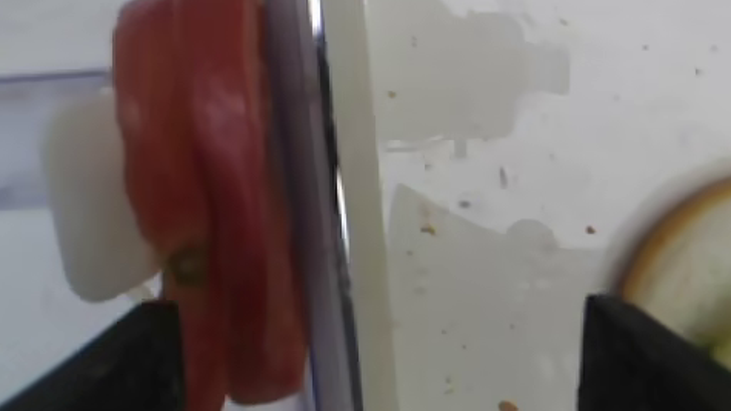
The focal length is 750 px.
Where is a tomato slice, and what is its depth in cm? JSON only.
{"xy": [165, 179], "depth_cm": 13.5}
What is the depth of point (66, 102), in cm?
19.1
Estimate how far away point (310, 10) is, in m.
0.182
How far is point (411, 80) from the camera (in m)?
0.187
